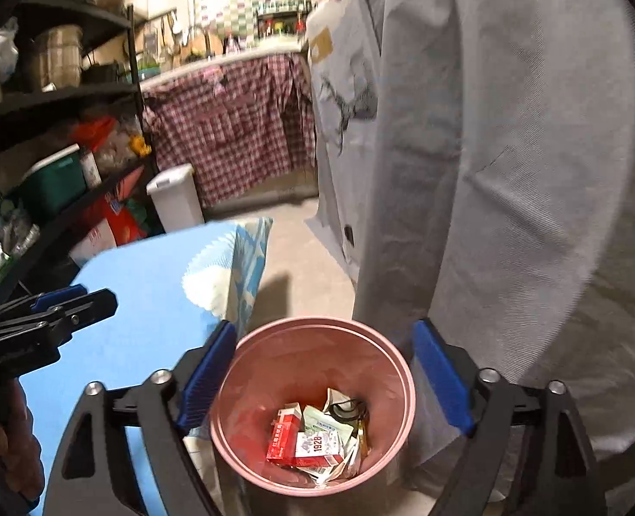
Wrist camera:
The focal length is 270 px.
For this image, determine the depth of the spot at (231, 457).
21.5 centimetres.
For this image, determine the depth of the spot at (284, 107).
104.9 centimetres.
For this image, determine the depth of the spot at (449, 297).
28.2 centimetres.
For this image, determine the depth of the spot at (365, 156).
44.5 centimetres.
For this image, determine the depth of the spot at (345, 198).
59.4 centimetres.
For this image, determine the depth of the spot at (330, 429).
39.3 centimetres.
